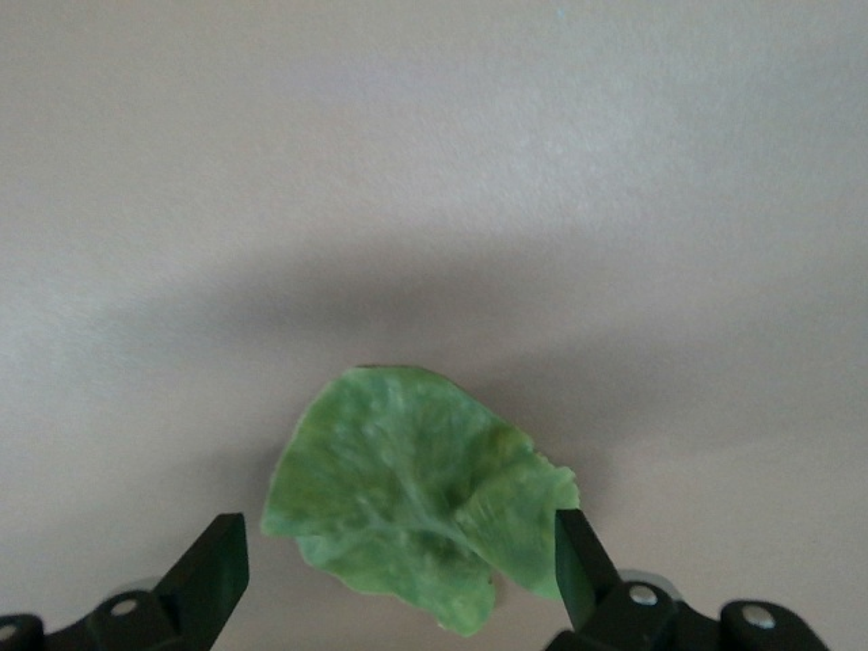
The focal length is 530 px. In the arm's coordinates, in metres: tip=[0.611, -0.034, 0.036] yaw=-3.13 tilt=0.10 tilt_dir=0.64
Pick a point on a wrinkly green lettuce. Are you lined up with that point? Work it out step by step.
Wrinkly green lettuce: at (411, 494)
Where the gripper would land: (415, 468)
Offset right in the image ≈ -0.001 m
Offset up in the image ≈ -0.011 m
Image right, in the arm's axes = (cos(yaw), sin(yaw)) = (cos(-3.13), sin(-3.13)) = (-1.000, -0.012)
Image up, in the arm's axes = (-sin(yaw), cos(yaw)) = (0.012, -1.000)
Move = offset right · image right + offset up · image up = -0.001 · (-1.000, -0.012) + (-0.011) · (0.012, -1.000) = (0.001, 0.011) m
Target = tip + move = (0.611, -0.034) + (0.001, 0.011) = (0.612, -0.023) m
Length of the move = √(0.001² + 0.011²) = 0.011 m
Lined up (within 0.02 m)? 0.011 < 0.02, so yes
